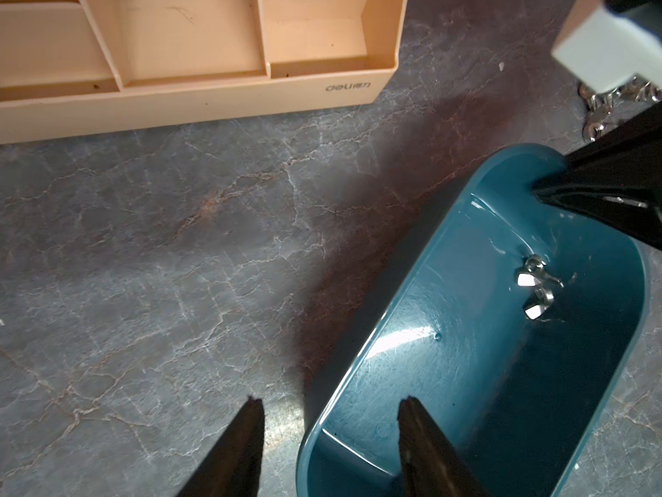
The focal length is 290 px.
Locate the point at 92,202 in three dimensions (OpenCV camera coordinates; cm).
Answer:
(-16.0, -2.9, 19.4)

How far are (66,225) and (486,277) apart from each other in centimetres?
31.3

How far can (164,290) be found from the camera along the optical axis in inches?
7.95

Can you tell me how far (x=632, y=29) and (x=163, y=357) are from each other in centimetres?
27.6

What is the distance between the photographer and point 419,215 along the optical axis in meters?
0.23

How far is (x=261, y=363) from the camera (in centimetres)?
21.4

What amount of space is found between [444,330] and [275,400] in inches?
5.60

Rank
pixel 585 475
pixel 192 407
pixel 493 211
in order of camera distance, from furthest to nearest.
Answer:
pixel 585 475
pixel 493 211
pixel 192 407

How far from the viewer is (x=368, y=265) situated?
231 millimetres

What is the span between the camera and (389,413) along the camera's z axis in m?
0.23

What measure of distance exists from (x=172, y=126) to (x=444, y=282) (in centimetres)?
23.3

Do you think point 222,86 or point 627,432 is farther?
point 627,432

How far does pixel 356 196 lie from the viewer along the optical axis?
23.0 cm

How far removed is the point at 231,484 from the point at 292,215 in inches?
6.70

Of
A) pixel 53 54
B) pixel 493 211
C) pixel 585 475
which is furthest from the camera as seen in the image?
pixel 585 475

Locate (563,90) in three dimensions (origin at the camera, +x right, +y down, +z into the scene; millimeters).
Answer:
(218, -138, 270)

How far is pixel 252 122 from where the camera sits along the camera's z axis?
8.45 inches

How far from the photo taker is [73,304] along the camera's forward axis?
0.19 metres

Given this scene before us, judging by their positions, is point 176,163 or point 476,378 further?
point 476,378

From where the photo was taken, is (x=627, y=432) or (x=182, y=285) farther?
(x=627, y=432)

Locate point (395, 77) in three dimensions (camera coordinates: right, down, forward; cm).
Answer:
(5.3, -13.2, 23.8)

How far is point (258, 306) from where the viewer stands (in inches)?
8.43

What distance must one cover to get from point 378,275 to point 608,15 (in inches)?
6.81
